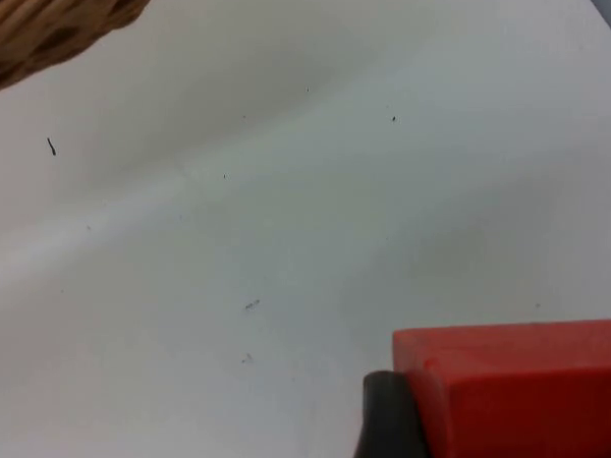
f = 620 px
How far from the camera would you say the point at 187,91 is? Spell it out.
forty-seven centimetres
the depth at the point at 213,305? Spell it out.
forty-three centimetres
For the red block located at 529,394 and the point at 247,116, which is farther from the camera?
the point at 247,116
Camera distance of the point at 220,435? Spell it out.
forty-one centimetres
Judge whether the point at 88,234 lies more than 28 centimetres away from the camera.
yep
